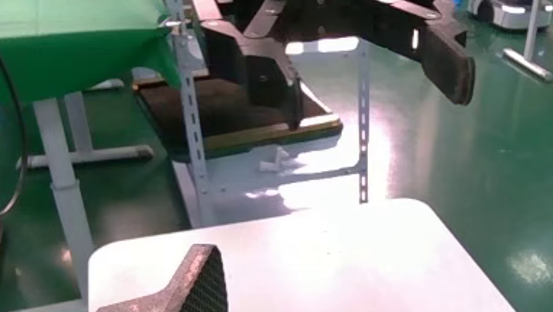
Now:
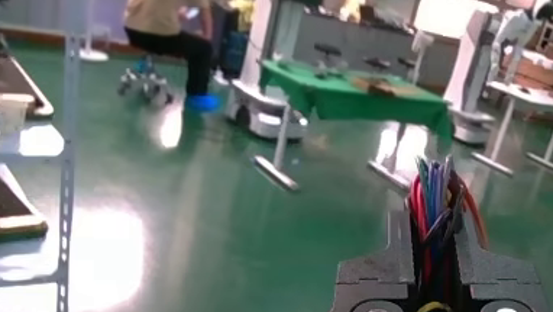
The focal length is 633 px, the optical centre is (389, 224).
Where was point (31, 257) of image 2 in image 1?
[332, 152]
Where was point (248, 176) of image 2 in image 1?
[495, 71]
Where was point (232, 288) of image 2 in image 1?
[501, 179]
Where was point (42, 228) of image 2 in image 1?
[338, 125]
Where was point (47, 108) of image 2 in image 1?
hidden
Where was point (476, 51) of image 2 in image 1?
out of view
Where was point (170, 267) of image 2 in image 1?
[440, 162]
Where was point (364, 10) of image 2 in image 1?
out of view
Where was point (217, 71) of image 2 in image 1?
out of view
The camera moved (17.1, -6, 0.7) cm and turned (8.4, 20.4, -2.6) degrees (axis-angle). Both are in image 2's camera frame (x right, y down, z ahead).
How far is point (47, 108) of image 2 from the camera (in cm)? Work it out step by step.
In image 1: hidden, so can't triangulate
Estimated depth: about 174.5 cm
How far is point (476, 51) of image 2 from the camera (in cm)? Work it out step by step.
In image 1: out of view, so can't triangulate
Estimated depth: about 606.2 cm
